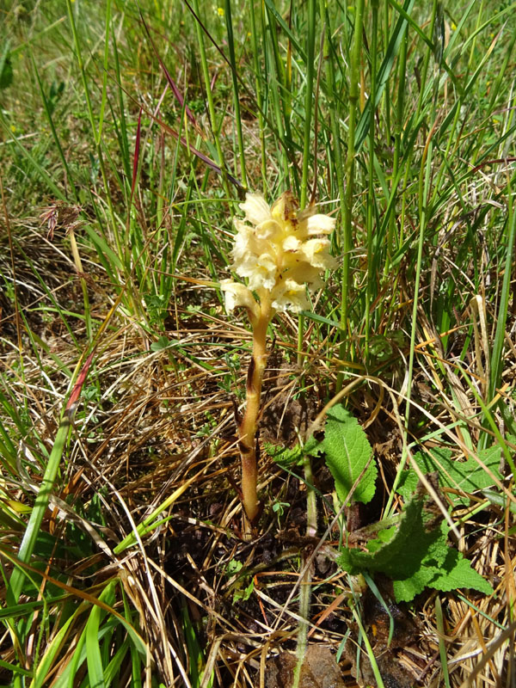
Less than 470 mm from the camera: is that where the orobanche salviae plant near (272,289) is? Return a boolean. True
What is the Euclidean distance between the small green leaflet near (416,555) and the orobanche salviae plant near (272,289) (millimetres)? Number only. 152
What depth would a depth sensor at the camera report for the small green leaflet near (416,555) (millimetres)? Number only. 325
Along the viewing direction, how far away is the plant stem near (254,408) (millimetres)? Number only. 316
